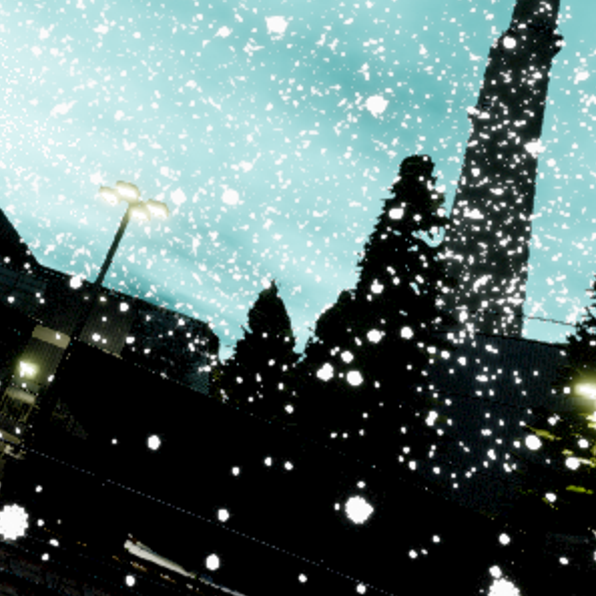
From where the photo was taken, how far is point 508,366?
32830mm

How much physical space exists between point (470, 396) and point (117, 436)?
2125 centimetres

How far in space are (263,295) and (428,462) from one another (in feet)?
40.0

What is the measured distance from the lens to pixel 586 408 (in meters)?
25.9

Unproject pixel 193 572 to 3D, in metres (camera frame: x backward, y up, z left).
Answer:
(-22.90, -8.72, 3.75)

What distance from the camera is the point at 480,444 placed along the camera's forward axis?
32141mm

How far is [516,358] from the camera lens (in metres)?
32.8

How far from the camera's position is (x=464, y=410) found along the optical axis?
109ft

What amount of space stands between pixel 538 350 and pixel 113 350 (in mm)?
19212

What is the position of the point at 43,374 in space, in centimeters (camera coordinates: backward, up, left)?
(-2381, -284, 974)

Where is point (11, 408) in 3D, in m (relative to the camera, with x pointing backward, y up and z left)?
(-23.57, -4.09, 10.85)

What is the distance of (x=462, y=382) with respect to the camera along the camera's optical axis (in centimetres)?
3363

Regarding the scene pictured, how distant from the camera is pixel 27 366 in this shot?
23.7 m

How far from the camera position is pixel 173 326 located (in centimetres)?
3063

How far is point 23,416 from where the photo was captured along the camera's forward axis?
23.5m
